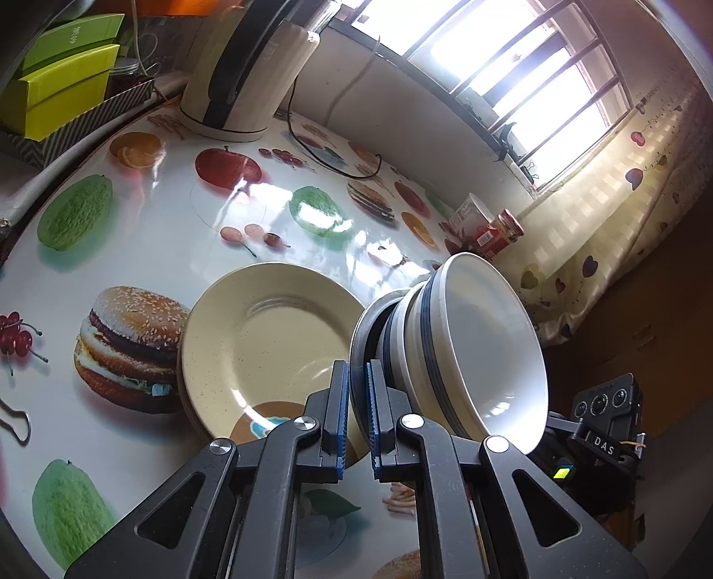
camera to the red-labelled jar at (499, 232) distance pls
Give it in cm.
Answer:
It's 47.2 cm away.
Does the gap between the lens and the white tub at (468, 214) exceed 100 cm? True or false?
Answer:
false
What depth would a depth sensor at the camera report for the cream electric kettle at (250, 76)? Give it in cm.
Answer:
22.1 cm, roughly.
